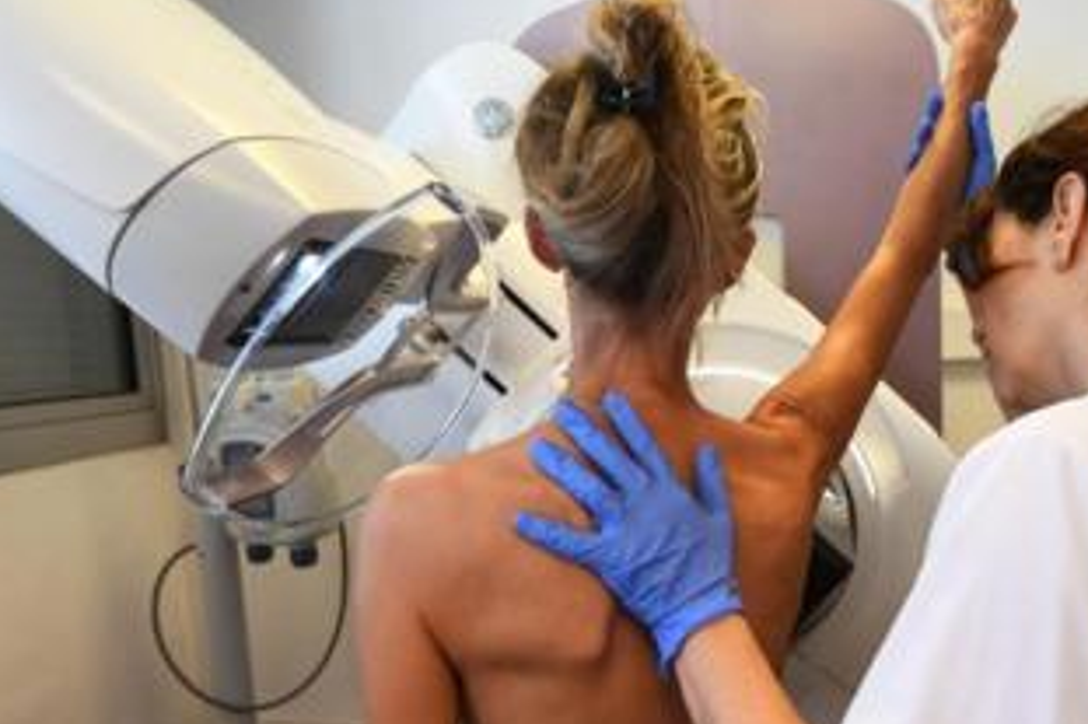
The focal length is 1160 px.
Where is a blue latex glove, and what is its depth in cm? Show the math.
Location: (641, 526)
Endpoints: (557, 407), (711, 620)
Span in pixels = √((711 - 557)² + (620 - 407)²) = 263 px
Actual span ≈ 20.5 cm
Distance from the camera = focal length · actual span / span in pixels = 1160 · 20.5 / 263 = 90.4 cm
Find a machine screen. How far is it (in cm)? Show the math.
Location: (327, 295)
Endpoints: (236, 341), (407, 260)
Span in pixels = √((407 - 236)² + (341 - 260)²) = 189 px
Actual span ≈ 15.1 cm
Distance from the camera = focal length · actual span / span in pixels = 1160 · 15.1 / 189 = 92.7 cm
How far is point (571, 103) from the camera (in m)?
0.878
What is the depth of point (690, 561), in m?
0.899
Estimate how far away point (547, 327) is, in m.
1.265
